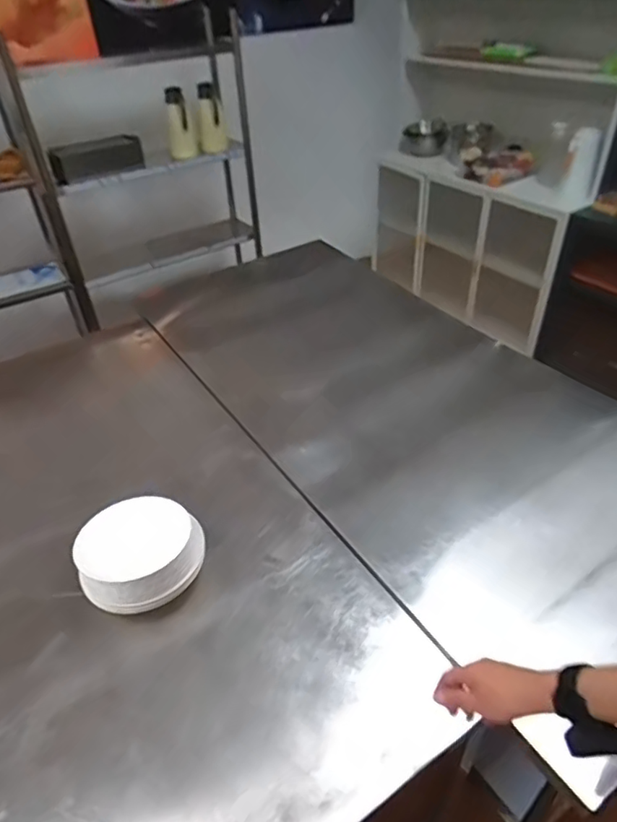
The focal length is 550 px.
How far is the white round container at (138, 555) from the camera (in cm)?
98.8
